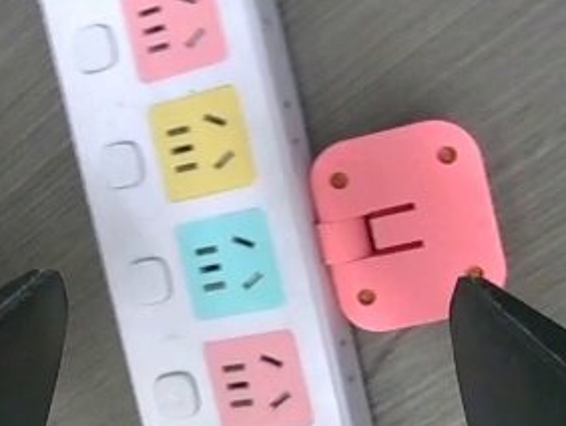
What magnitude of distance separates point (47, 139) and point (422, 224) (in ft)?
0.516

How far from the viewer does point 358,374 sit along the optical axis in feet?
0.917

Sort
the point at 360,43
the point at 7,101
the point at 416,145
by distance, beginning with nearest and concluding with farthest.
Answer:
the point at 416,145 < the point at 360,43 < the point at 7,101

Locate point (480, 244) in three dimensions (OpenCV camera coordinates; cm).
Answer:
(6.3, 1.0, 25.4)

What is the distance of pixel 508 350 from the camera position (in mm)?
117

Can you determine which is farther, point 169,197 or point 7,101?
point 7,101

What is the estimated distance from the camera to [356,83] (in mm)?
277

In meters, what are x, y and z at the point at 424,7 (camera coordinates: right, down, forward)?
(0.048, -0.070, 0.267)

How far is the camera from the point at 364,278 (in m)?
0.262

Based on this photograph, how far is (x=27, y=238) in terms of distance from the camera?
0.326 metres

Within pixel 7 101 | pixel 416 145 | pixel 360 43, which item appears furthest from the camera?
pixel 7 101

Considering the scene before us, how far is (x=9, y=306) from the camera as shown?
122 millimetres

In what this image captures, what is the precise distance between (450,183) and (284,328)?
7.3 centimetres

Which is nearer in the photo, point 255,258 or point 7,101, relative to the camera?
point 255,258

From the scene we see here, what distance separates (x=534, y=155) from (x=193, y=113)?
115 mm

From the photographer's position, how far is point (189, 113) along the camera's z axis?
265 millimetres

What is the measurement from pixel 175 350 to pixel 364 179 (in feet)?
0.293

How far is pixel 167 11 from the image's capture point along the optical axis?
10.36 inches

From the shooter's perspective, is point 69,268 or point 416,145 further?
point 69,268

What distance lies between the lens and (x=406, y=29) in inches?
10.63

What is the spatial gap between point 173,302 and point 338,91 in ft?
0.309

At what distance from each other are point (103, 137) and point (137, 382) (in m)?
0.089

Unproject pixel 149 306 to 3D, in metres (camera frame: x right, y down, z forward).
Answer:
(-0.047, 0.033, 0.278)
